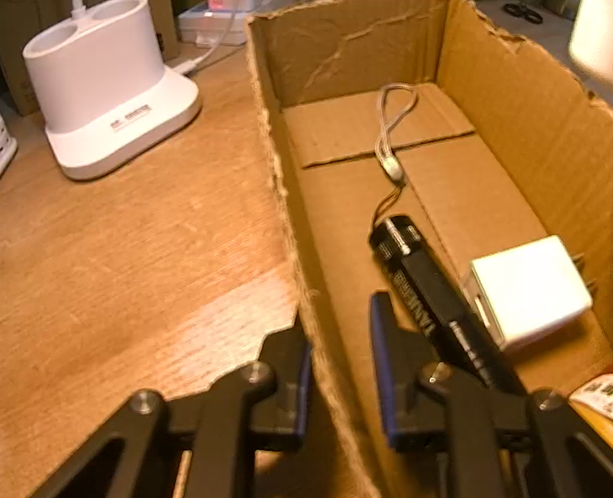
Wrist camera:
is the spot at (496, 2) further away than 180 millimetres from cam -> yep
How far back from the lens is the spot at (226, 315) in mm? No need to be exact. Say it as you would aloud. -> one hundred thirty-nine millimetres
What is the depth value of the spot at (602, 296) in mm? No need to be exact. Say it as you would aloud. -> one hundred nineteen millimetres
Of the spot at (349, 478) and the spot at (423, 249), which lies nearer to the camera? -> the spot at (349, 478)
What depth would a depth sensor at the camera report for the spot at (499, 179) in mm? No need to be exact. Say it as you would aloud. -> one hundred sixty-nine millimetres
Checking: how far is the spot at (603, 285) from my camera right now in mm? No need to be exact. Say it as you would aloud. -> one hundred eighteen millimetres
